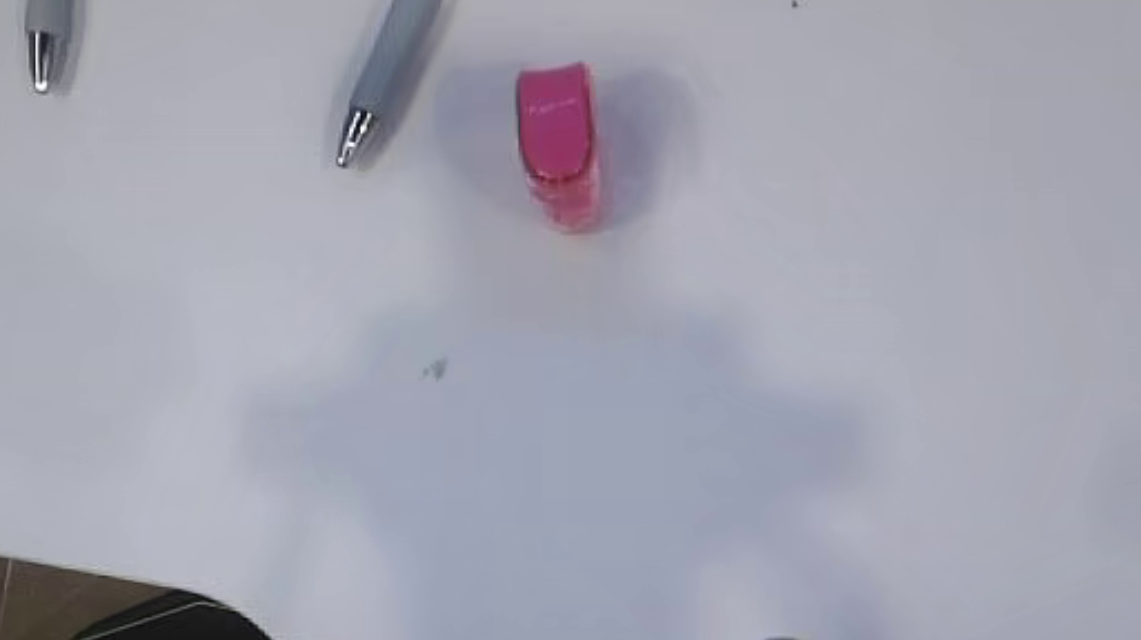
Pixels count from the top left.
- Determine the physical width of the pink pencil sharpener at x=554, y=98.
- Best guess: 0.019 m.
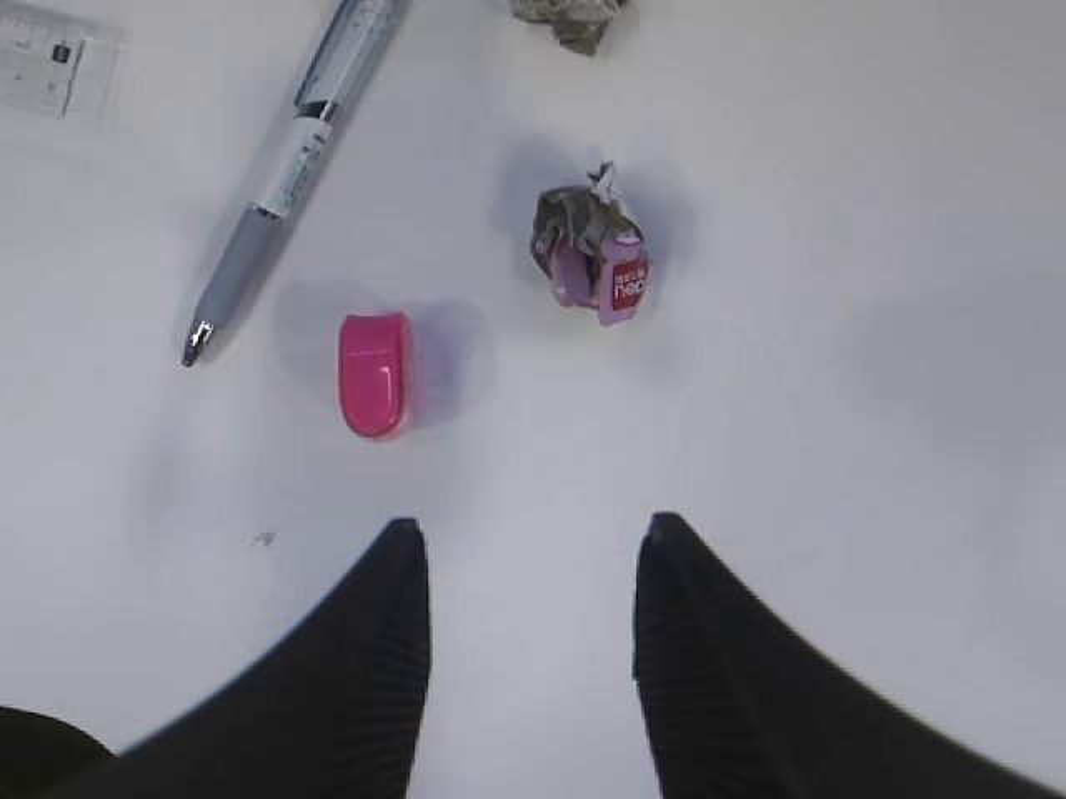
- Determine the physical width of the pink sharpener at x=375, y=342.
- Best guess: 0.020 m.
